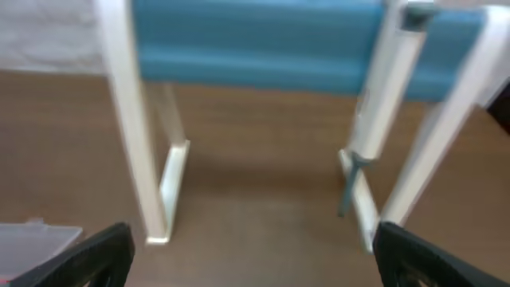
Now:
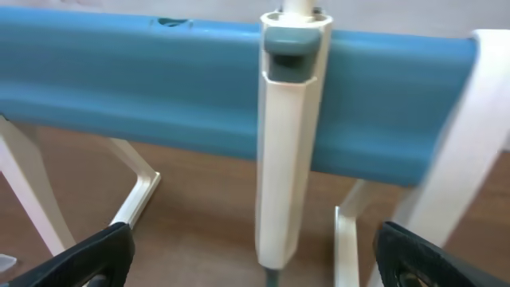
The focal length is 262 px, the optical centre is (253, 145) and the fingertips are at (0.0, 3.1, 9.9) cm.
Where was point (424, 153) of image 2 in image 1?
[449, 79]
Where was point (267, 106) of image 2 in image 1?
[401, 44]
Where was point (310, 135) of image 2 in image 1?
[413, 65]
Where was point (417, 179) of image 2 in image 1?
[442, 96]
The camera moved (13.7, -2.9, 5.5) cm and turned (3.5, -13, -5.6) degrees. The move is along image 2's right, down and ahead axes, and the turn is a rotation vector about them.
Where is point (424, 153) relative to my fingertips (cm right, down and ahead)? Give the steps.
In image 1: (449, 79)
Lens distortion: small
With the camera's turn undone = (449, 79) rotated by (-3.5, 13, 5.6) degrees = (566, 109)
Parallax in x = 566 - 424 = 142 px
Pixels from centre = 566 - 253 = 313 px
Depth = (focal length · move right - pixels from centre · move ahead) / parallax = (262 · 13.7 - 313 · 5.5) / 142 = (3589.4 - 1721.5) / 142 = 1867.9 / 142 = 13.2 cm
Right of the camera = (x - centre x) · depth / focal length = (424 - 253) · 13.2 / 262 = 8.6 cm
Down from the camera = (y - centre y) · depth / focal length = (153 - 145) · 13.2 / 262 = 0.4 cm
From the fingertips = (right, down, depth) - fingertips = (8.6, 0.4, 13.2) - (0.0, 3.1, 9.9) = (8.6, -2.7, 3.3) cm
Is that point where the fingertips would close? no
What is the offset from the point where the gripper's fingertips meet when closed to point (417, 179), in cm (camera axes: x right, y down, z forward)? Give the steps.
In image 1: (442, 96)
Lens distortion: small
With the camera's turn undone = (442, 96) rotated by (-3.5, 13, 5.6) degrees = (554, 129)
Parallax in x = 554 - 417 = 137 px
Pixels from centre = 554 - 253 = 301 px
Depth = (focal length · move right - pixels from centre · move ahead) / parallax = (262 · 13.7 - 301 · 5.5) / 137 = (3589.4 - 1655.5) / 137 = 1933.9 / 137 = 14.1 cm
Right of the camera = (x - centre x) · depth / focal length = (417 - 253) · 14.1 / 262 = 8.8 cm
Down from the camera = (y - centre y) · depth / focal length = (179 - 145) · 14.1 / 262 = 1.8 cm
From the fingertips = (right, down, depth) - fingertips = (8.8, 1.8, 14.1) - (0.0, 3.1, 9.9) = (8.8, -1.3, 4.2) cm
Is that point where the fingertips would close? no
